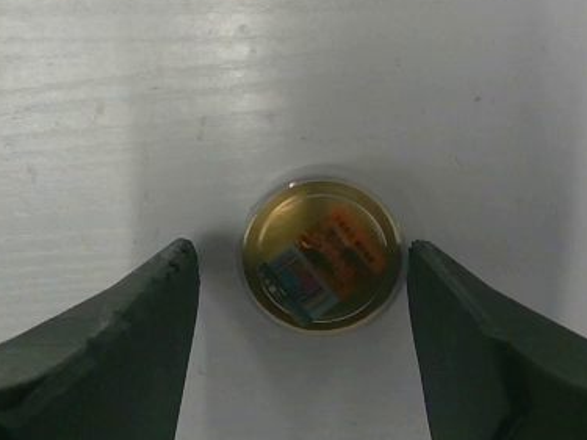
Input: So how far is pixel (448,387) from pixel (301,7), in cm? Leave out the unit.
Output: 8.8
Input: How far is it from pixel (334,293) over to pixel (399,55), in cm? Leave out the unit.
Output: 5.8
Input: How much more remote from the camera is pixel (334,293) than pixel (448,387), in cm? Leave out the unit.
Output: 3.2
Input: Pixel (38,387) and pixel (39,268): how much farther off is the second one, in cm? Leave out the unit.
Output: 9.1
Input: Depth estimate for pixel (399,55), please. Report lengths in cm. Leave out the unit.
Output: 14.1
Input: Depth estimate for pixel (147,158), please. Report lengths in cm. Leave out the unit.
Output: 14.8
